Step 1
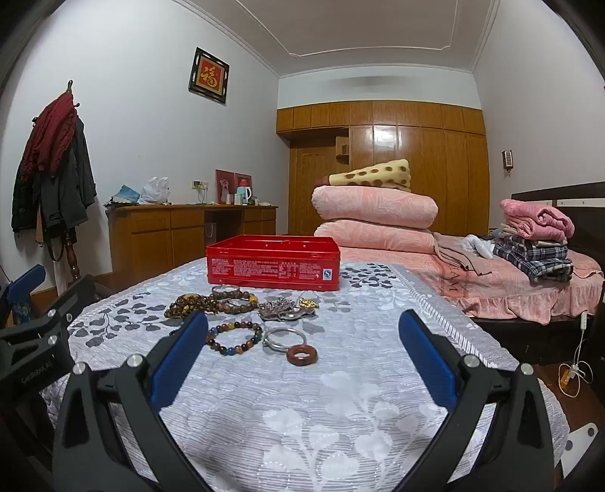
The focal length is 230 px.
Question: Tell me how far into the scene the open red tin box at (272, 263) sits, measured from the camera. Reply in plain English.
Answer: Along the camera's viewing axis, the open red tin box at (272, 263) is 0.39 meters out.

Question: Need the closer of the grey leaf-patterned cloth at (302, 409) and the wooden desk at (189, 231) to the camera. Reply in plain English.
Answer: Between the grey leaf-patterned cloth at (302, 409) and the wooden desk at (189, 231), the lens is nearest to the grey leaf-patterned cloth.

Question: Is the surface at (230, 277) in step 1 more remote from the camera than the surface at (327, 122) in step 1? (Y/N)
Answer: N

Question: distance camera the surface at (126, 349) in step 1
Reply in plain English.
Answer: The depth at the surface at (126, 349) in step 1 is 0.17 meters.

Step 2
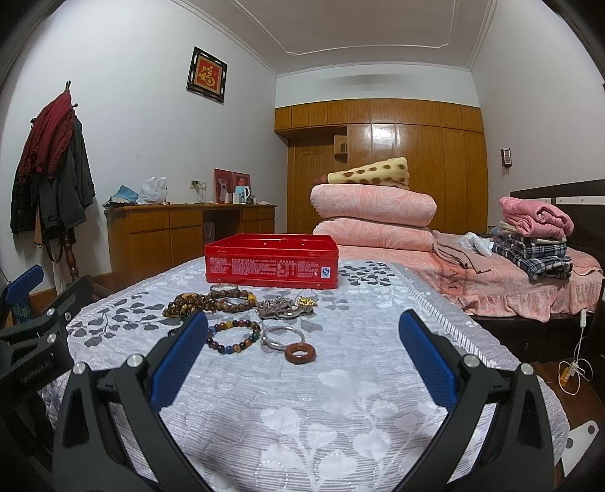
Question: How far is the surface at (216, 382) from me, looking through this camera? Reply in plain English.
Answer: Along the camera's viewing axis, the surface at (216, 382) is 0.15 meters out.

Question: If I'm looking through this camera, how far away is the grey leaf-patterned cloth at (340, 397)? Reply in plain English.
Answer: Measured from the camera, the grey leaf-patterned cloth at (340, 397) is 0.14 meters away.

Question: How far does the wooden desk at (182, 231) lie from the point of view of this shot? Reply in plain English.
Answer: The wooden desk at (182, 231) sits 1.73 meters from the camera.

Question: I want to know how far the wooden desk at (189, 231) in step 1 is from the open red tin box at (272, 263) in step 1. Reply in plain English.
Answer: The distance separating the wooden desk at (189, 231) in step 1 and the open red tin box at (272, 263) in step 1 is roughly 1.68 meters.

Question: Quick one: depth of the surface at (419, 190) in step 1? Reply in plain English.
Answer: The surface at (419, 190) in step 1 lies at roughly 3.06 meters from the camera.

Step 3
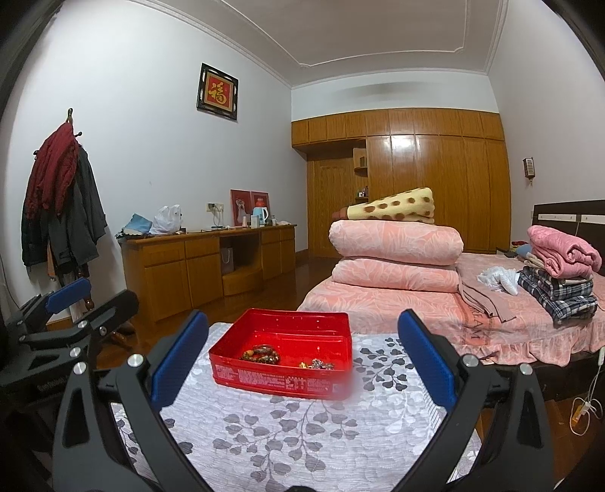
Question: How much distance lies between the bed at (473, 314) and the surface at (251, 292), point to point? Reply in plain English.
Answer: Taking depth into account, the bed at (473, 314) and the surface at (251, 292) are 1.96 meters apart.

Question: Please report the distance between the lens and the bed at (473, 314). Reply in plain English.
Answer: The camera's distance to the bed at (473, 314) comes out to 0.68 meters.

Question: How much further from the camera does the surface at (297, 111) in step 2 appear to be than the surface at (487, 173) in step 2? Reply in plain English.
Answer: The front-to-back separation from the surface at (487, 173) in step 2 back to the surface at (297, 111) in step 2 is 0.95 meters.

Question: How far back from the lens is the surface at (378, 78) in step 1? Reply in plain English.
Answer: The surface at (378, 78) in step 1 appears at a camera distance of 3.00 meters.

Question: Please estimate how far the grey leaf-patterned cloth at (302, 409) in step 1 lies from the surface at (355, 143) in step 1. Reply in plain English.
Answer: The actual distance between the grey leaf-patterned cloth at (302, 409) in step 1 and the surface at (355, 143) in step 1 is close to 3.71 meters.

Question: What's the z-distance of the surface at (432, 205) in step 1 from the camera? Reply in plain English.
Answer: The picture puts the surface at (432, 205) in step 1 at a depth of 0.98 meters.

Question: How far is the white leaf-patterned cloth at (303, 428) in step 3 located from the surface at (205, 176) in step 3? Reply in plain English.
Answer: A string stretched from the white leaf-patterned cloth at (303, 428) in step 3 to the surface at (205, 176) in step 3 would measure 2.49 meters.

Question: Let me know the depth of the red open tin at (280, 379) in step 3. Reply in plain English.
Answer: The range from the camera to the red open tin at (280, 379) in step 3 is 0.33 meters.

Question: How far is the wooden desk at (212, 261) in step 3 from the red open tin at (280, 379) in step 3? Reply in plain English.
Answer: The 3D distance between the wooden desk at (212, 261) in step 3 and the red open tin at (280, 379) in step 3 comes to 1.73 meters.

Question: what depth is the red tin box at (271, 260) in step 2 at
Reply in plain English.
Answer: Measured from the camera, the red tin box at (271, 260) in step 2 is 0.39 meters away.

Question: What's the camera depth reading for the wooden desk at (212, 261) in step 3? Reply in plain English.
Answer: From the lens, the wooden desk at (212, 261) in step 3 is about 1.89 meters away.

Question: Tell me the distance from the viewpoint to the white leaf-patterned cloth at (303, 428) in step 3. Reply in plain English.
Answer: The z-distance from the camera to the white leaf-patterned cloth at (303, 428) in step 3 is 0.26 meters.

